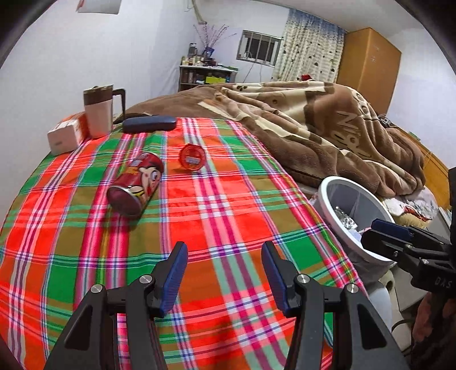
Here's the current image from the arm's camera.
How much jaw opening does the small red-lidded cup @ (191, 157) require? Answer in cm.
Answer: About 4.7 cm across.
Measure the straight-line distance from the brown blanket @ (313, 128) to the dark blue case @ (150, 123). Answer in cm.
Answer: 83.6 cm
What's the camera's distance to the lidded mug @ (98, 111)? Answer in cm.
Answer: It's about 30.7 cm away.
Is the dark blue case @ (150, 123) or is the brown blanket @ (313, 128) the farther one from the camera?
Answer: The brown blanket is the farther one.
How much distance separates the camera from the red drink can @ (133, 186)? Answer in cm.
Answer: The camera is 17.9 cm from the red drink can @ (133, 186).
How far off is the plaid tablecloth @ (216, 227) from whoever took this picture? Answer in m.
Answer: Around 0.214 m.
